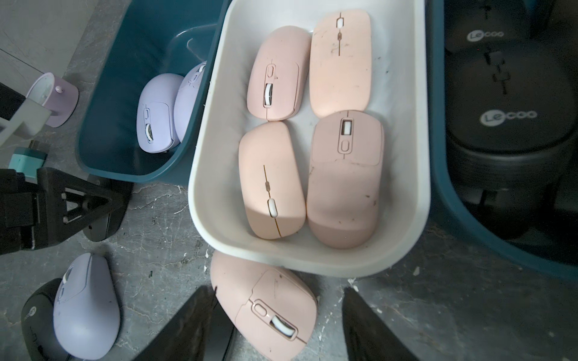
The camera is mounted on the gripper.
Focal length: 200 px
> If the black mouse located at (41, 347) were moved to the other side of the pale pink oval mouse located at (346, 163), which way would it travel in the picture, right or left? Return JSON.
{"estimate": "right"}
> Does moving the black mouse located at (41, 347) to the image centre require increasing its x-coordinate? Return JSON.
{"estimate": "yes"}
> Viewing this photo on a small screen that starts at the top and scrolls down, which of the pale pink oval mouse located at (346, 163) or the black mouse located at (41, 347) comes into view first? Return JSON.
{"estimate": "the pale pink oval mouse"}
> If a depth cutoff kept only the closer of the black mouse located at (41, 347) and the pale pink oval mouse located at (346, 163), would the black mouse located at (41, 347) be kept? Return JSON.
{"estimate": "no"}
